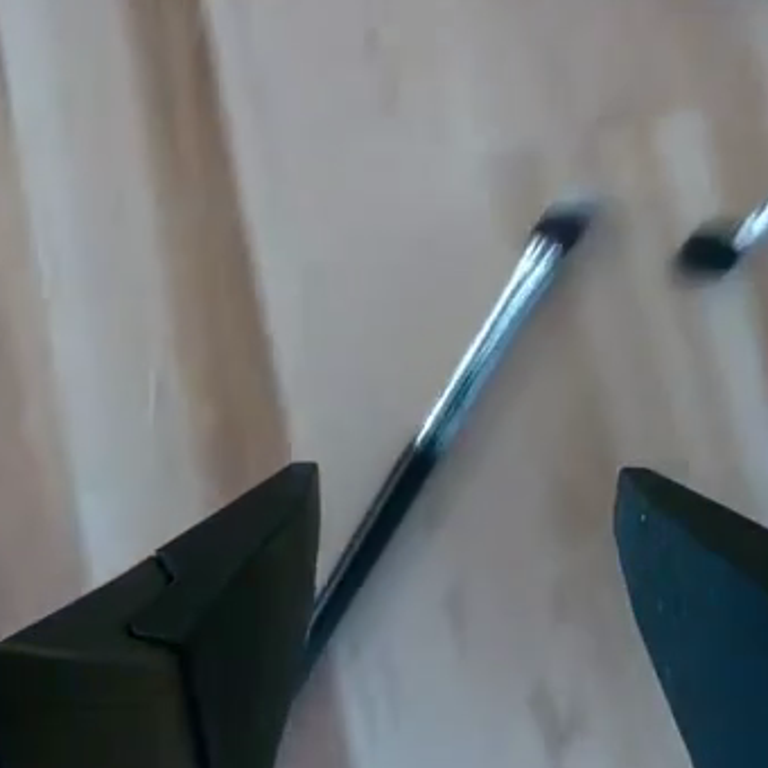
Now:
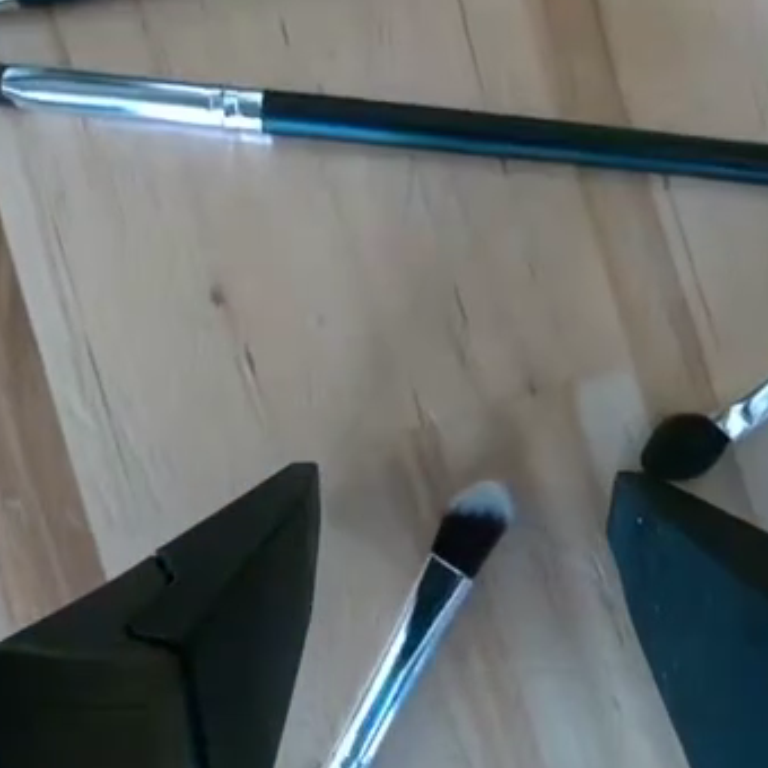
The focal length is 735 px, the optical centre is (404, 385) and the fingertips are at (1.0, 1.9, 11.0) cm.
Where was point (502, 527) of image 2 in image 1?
[586, 222]
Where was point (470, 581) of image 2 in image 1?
[560, 249]
